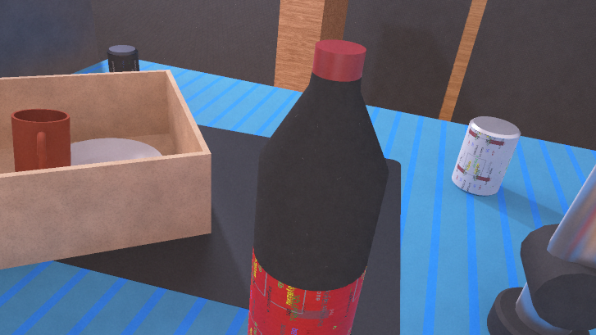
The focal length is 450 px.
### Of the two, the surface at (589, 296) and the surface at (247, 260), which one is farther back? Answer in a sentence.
Between the surface at (589, 296) and the surface at (247, 260), the one lying at greater depth is the surface at (247, 260).

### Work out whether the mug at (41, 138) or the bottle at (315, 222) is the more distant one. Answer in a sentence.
Ranking the mug at (41, 138) and the bottle at (315, 222) by depth, the farther comes out as the mug.

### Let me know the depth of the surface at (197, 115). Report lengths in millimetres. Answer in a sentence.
The camera depth at the surface at (197, 115) is 890 millimetres.

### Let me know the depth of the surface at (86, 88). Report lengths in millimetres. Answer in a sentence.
From where the picture was taken, the surface at (86, 88) is about 707 millimetres away.

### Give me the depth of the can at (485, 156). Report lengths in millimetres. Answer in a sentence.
Relative to the camera, the can at (485, 156) sits at a depth of 694 millimetres.

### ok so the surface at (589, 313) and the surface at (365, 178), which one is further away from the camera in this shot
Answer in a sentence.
Between the surface at (365, 178) and the surface at (589, 313), the one that lies farther from the camera is the surface at (589, 313).

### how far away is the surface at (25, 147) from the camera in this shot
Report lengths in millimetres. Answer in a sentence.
The camera is separated from the surface at (25, 147) by 564 millimetres.

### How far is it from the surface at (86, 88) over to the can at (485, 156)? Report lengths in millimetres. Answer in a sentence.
A straight line from the surface at (86, 88) to the can at (485, 156) would be 636 millimetres long.

